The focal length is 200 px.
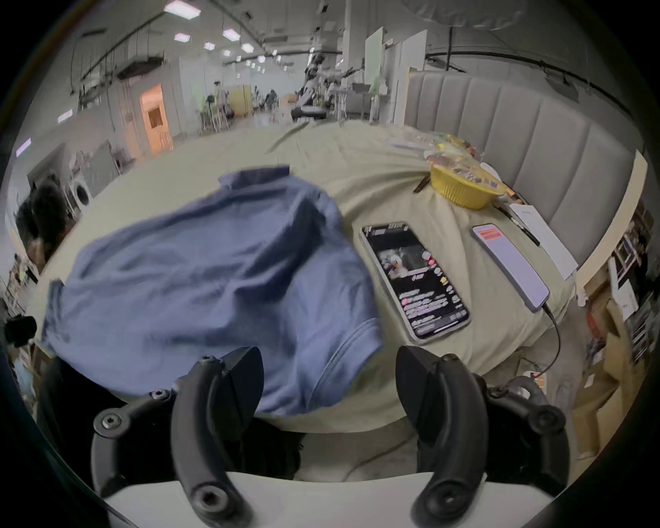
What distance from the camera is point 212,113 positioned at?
3798 mm

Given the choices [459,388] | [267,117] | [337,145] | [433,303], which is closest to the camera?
[459,388]

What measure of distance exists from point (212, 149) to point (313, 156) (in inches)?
18.51

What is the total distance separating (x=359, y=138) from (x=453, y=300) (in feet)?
1.972

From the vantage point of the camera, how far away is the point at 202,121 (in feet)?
13.646

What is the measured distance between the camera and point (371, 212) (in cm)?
27.2

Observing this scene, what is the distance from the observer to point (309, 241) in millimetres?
253

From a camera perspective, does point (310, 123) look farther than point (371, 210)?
Yes

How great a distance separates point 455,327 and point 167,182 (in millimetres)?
685

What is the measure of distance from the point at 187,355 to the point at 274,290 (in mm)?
128

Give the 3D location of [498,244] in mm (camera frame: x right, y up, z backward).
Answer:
(264, 31, -230)

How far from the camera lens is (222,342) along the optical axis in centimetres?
17.5

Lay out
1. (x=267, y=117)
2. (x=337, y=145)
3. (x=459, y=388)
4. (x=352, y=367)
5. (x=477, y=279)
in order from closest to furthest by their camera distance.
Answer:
(x=459, y=388) < (x=352, y=367) < (x=477, y=279) < (x=337, y=145) < (x=267, y=117)

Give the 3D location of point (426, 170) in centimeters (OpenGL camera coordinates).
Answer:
(22.2, 21.5, -38.1)

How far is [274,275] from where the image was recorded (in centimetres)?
22.1

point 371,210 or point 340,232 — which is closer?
point 340,232

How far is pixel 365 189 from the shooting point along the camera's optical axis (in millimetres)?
316

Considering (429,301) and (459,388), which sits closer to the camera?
(459,388)

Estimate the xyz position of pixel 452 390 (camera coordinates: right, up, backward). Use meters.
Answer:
(0.052, -0.054, -0.062)

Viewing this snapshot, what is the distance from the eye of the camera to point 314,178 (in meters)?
0.339

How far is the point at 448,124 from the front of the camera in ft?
1.864

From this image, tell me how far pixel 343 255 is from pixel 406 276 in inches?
2.93

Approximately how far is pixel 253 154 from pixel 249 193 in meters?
0.282
